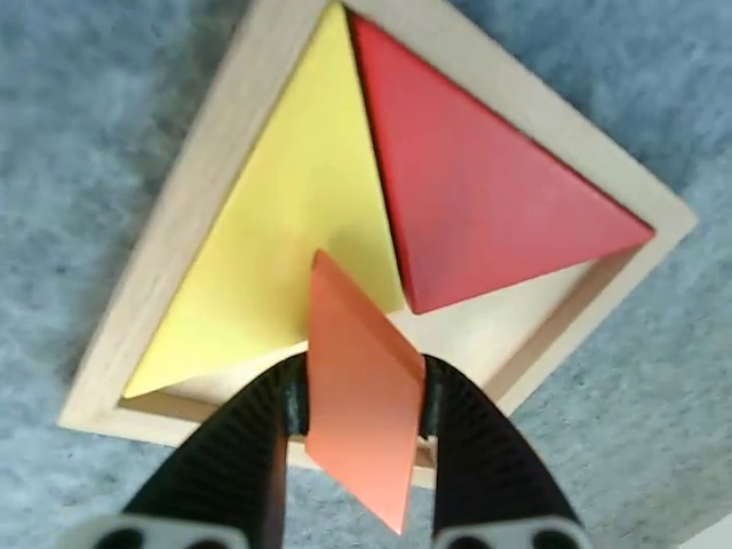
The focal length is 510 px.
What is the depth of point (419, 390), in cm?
11.0
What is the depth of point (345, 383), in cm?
11.2
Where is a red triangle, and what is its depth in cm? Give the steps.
Pixel: (479, 193)
Edge pixels: (398, 267), (505, 121)
Span in pixels = sqrt((505 - 398)**2 + (267 - 121)**2) = 181 px
Actual span ~ 3.9 cm
Depth = focal length * actual span / span in pixels = 510 * 3.9 / 181 = 11.0 cm
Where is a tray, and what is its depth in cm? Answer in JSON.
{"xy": [173, 263], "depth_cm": 10.3}
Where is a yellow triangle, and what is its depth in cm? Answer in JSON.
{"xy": [275, 252], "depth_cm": 10.7}
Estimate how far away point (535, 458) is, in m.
0.09
